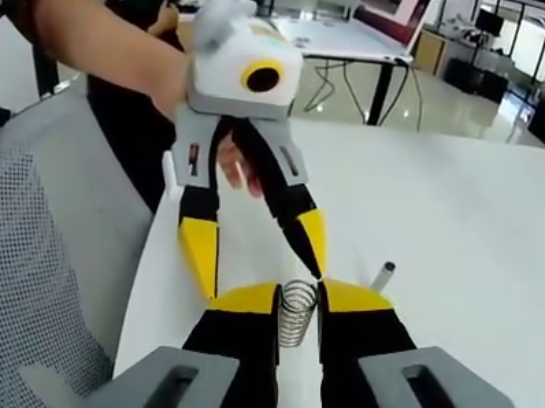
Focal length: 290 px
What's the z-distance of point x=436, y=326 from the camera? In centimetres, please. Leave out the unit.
24.2
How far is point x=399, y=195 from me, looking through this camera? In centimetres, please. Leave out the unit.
40.1
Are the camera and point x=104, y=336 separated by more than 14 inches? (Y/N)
N
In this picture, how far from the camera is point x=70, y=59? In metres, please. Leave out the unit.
0.216
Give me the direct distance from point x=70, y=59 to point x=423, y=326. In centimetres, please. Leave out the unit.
44.6
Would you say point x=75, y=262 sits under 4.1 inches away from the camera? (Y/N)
N
